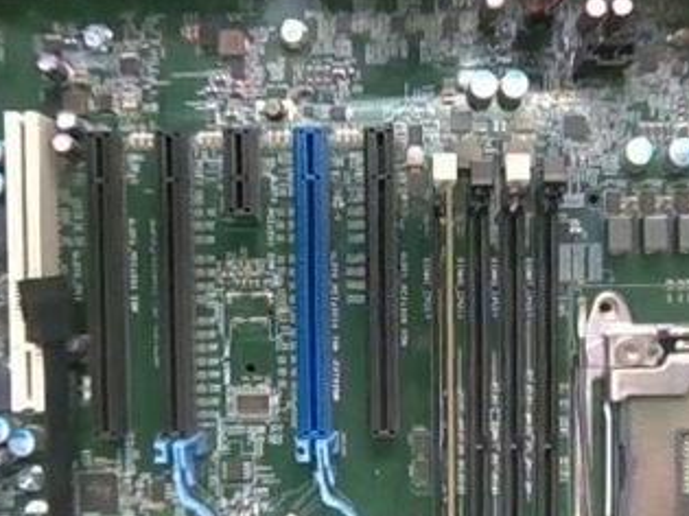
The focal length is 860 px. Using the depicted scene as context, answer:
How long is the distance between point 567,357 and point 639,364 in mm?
21

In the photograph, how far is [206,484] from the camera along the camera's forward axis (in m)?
0.26

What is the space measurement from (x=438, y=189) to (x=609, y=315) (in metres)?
0.07

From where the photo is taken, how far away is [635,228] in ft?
0.83

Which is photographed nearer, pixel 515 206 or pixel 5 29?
pixel 515 206

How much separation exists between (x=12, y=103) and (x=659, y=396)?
0.700 ft

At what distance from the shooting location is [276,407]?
10.24 inches

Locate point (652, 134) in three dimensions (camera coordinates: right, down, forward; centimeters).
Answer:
(9.2, -3.7, 25.5)

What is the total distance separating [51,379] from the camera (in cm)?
25.0

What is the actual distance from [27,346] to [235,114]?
0.298ft

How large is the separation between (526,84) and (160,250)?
0.388ft

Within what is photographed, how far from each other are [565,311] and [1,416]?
17.4cm

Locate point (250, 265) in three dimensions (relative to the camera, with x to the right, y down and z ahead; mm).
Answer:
(-28, 3, 263)

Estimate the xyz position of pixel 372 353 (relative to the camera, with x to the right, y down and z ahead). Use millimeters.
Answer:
(9, 28, 255)

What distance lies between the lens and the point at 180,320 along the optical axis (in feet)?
0.84

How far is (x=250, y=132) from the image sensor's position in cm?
25.8

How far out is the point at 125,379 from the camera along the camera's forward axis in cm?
26.3

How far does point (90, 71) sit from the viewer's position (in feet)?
0.89

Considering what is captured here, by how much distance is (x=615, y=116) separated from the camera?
10.10 inches
